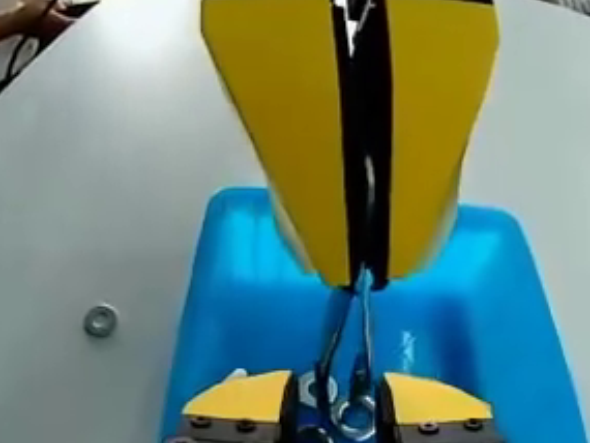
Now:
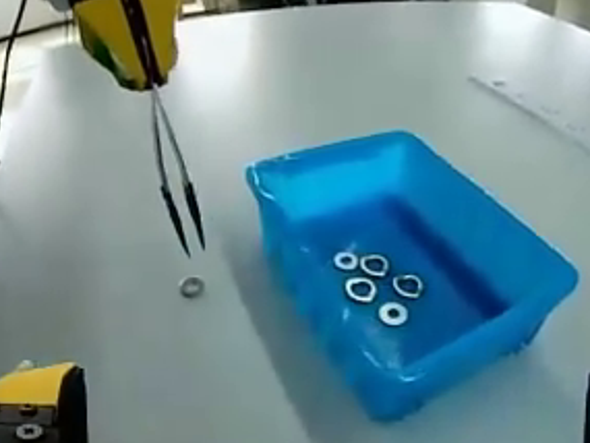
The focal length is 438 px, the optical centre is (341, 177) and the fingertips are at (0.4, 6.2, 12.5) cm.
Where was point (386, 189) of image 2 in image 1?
[455, 288]
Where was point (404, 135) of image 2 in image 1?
[509, 221]
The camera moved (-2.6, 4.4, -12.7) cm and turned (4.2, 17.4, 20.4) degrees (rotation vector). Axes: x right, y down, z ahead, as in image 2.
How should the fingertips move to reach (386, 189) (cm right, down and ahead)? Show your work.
Same point in image 1: (455, 288)
Lens distortion: small
With the camera's turn undone = (455, 288) rotated by (-4.2, -17.4, -20.4) degrees = (359, 294)
Shift in y = 294 - 189 = 105 px
Pixels from centre = 294 - 177 = 117 px
Depth = (focal length * move down - pixels from centre * move ahead) / shift = (438 * 4.4 - 117 * (-12.7)) / 105 = (1927.2 - (-1485.9)) / 105 = 3413.1 / 105 = 32.5 cm
Right of the camera = (x - centre x) * depth / focal length = (386 - 341) * 32.5 / 438 = 3.3 cm
Down from the camera = (y - centre y) * depth / focal length = (189 - 177) * 32.5 / 438 = 0.9 cm
From the fingertips = (right, down, depth) - fingertips = (3.3, 0.9, 32.5) - (0.4, 6.2, 12.5) = (2.9, -5.3, 20.0) cm
Between the fingers? no
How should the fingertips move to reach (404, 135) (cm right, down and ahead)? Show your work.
Same point in image 1: (509, 221)
Lens distortion: small
With the camera's turn undone = (509, 221) rotated by (-4.2, -17.4, -20.4) degrees = (381, 214)
Shift in y = 214 - 135 = 79 px
Pixels from centre = 214 - 177 = 37 px
Depth = (focal length * move down - pixels from centre * move ahead) / shift = (438 * 4.4 - 37 * (-12.7)) / 79 = (1927.2 - (-469.9)) / 79 = 2397.1 / 79 = 30.3 cm
Right of the camera = (x - centre x) * depth / focal length = (404 - 341) * 30.3 / 438 = 4.4 cm
Down from the camera = (y - centre y) * depth / focal length = (135 - 177) * 30.3 / 438 = -2.9 cm
From the fingertips = (right, down, depth) - fingertips = (4.4, -2.9, 30.3) - (0.4, 6.2, 12.5) = (4.0, -9.1, 17.8) cm
Between the fingers? no
